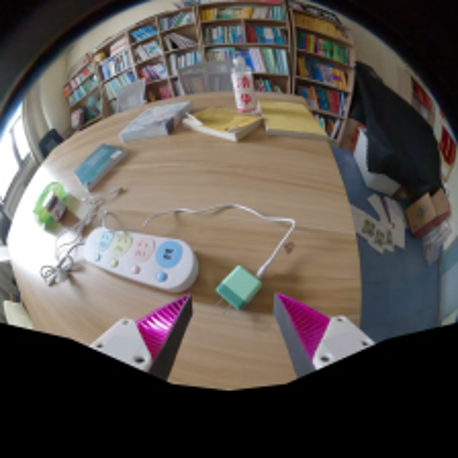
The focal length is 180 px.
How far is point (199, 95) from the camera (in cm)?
69.4
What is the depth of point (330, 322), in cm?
9.0
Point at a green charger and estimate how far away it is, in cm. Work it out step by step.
Position in the image: (240, 287)
Edge pixels: (228, 301), (248, 274)
Size in the image = √((248 − 228)² + (301 − 274)²) = 34 px
Physical size ≈ 3.9 cm
Distance from the camera = focal length × physical size / size in the image = 180 × 3.9 / 34 = 20.6 cm
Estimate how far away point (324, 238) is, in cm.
25.8
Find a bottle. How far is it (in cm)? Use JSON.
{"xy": [244, 86], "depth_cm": 38.6}
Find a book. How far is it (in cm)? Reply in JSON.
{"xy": [230, 127], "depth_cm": 40.5}
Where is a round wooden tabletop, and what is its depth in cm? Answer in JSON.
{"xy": [307, 195], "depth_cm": 30.4}
